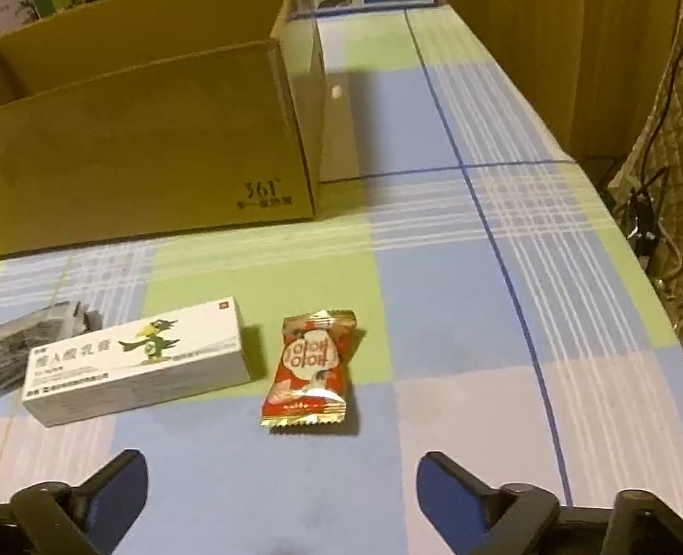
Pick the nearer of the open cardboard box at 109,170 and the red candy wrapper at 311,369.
Pretty sure it's the red candy wrapper.

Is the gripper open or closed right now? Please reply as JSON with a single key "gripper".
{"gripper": "open"}

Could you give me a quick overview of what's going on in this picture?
A table covered with a blue, green and white checked cloth holds a few items, including a small red and gold wrapped packet and a white carton with a green cartoon bird on it. A large brown cardboard box stands behind them, and a dark grey or black packet is partly visible at the left edge. Two dark gripper fingers reach in from the bottom of the view.

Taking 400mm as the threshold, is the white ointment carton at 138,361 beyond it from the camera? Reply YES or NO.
NO.

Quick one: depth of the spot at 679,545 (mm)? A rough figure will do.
Estimated at 67mm.

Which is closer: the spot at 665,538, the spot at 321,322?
The spot at 665,538 is nearer.

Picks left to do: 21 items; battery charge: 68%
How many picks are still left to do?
21 items

